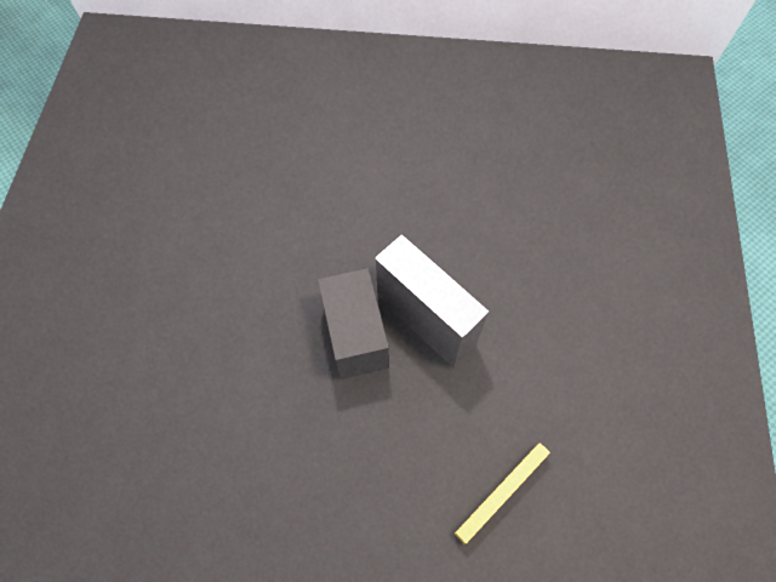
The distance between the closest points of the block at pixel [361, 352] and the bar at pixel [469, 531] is 184 mm.
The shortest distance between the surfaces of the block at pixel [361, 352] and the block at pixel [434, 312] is 8 mm.
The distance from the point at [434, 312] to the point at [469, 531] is 235 mm.
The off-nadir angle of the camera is 25°.
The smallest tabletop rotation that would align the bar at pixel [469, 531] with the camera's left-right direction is 44°.
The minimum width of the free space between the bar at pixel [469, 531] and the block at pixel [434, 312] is 131 mm.
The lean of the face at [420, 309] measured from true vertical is 0°.
